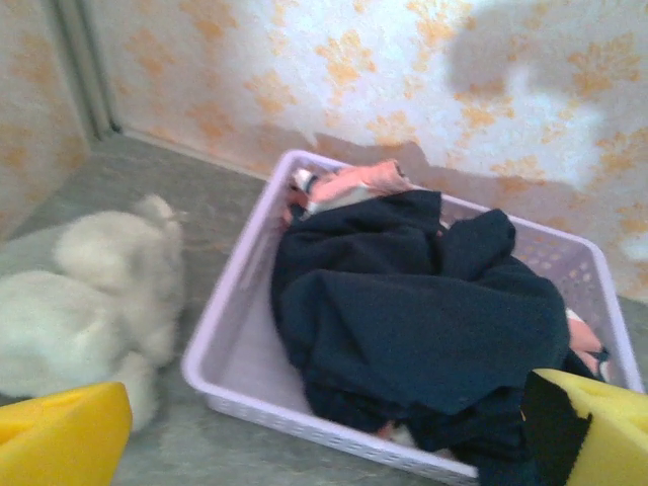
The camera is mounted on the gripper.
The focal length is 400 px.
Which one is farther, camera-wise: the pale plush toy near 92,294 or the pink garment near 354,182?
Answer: the pink garment
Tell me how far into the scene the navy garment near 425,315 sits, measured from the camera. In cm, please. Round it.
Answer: 26 centimetres
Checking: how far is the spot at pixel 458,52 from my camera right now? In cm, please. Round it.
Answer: 35 centimetres
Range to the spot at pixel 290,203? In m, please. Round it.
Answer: 0.42 metres
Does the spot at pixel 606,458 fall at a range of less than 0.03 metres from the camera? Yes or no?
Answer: no
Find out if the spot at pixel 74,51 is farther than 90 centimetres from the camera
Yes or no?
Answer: no
